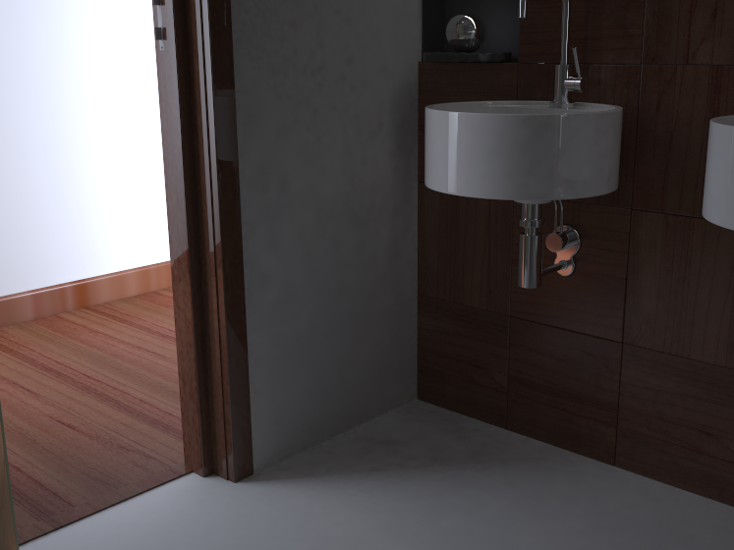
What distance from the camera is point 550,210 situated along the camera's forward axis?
6.85 feet

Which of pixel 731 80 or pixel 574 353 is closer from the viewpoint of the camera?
pixel 731 80

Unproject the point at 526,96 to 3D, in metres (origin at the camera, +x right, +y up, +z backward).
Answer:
(0.38, 0.43, -2.07)

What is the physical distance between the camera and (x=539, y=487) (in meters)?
2.01

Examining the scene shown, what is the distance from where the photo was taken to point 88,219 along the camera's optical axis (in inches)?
135

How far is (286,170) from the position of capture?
6.61ft

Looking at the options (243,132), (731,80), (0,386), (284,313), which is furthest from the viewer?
(0,386)

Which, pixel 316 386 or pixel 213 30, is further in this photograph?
pixel 316 386

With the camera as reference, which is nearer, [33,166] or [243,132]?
[243,132]

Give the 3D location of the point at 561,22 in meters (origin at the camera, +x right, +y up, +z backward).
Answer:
(0.44, 0.58, -1.97)

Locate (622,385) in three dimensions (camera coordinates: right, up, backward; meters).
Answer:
(0.60, -0.26, -2.04)

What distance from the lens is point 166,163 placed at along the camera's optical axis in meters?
1.96

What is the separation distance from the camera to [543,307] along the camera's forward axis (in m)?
2.16

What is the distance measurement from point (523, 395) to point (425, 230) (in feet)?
1.69

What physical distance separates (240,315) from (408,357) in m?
0.64

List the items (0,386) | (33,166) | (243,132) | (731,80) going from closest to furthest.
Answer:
(731,80) → (243,132) → (0,386) → (33,166)

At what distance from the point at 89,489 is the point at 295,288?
662mm

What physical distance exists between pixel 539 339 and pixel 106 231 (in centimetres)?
199

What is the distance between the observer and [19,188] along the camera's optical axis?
10.5ft

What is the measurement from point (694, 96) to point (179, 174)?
3.64ft

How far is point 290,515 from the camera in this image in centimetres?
192

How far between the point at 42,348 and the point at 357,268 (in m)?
1.33

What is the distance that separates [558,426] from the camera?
220 centimetres
